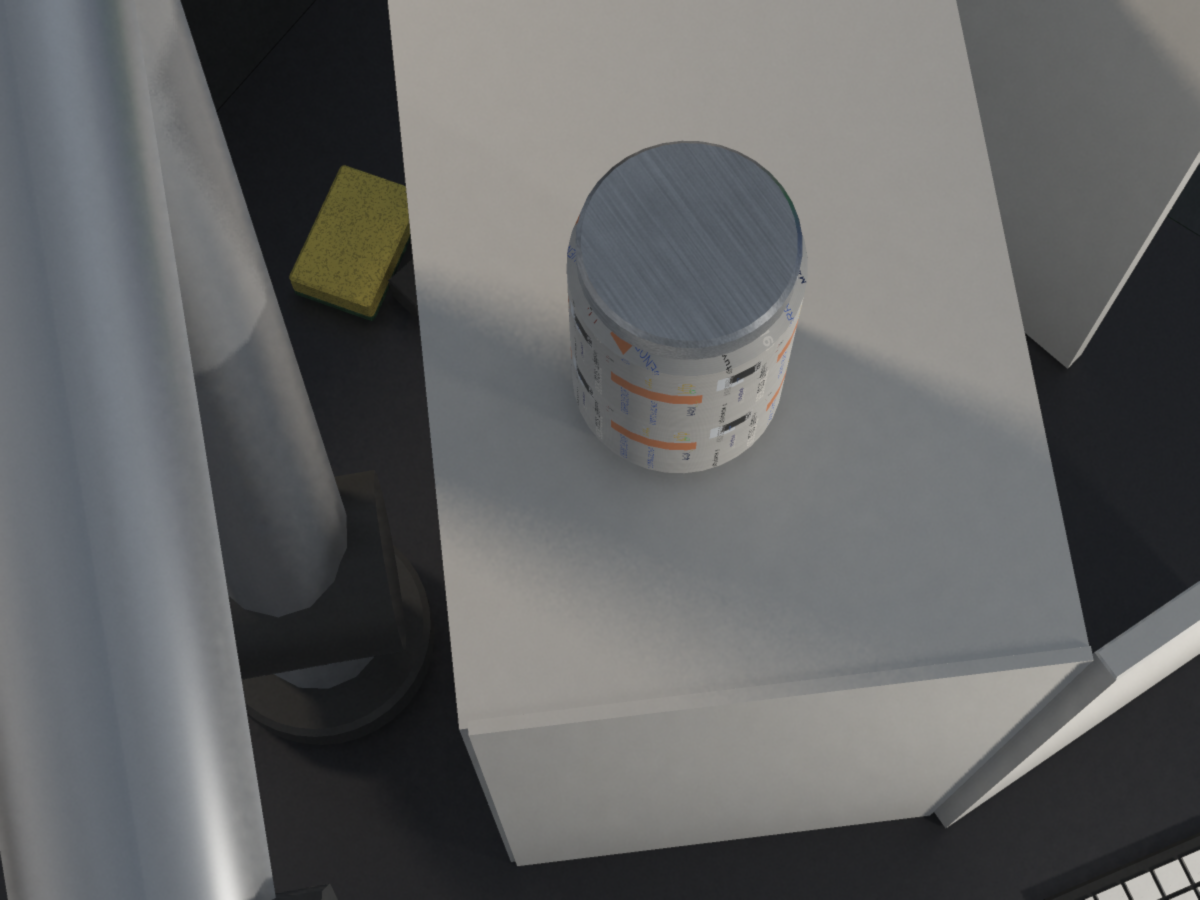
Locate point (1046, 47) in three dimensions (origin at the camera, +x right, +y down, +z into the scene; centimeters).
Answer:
(23.5, -21.1, 102.8)

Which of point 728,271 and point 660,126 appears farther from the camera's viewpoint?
point 660,126

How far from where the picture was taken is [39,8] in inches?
22.25

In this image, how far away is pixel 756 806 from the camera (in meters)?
1.063

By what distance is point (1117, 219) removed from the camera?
1.099 meters

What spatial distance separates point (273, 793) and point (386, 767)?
2.77 inches

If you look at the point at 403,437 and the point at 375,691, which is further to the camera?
the point at 403,437

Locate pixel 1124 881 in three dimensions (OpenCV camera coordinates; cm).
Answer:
(31.2, 25.6, 116.2)

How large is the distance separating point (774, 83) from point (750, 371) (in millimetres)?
208

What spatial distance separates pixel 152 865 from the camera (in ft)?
1.855

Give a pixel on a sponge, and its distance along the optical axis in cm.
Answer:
(354, 244), 128.6 cm

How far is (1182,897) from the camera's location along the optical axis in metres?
1.156

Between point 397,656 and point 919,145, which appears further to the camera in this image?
point 397,656

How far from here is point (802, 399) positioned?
82.3cm

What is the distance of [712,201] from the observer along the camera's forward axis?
701 mm

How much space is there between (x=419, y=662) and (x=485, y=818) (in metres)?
0.103

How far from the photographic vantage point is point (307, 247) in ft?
4.216

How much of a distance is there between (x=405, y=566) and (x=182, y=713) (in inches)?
24.91
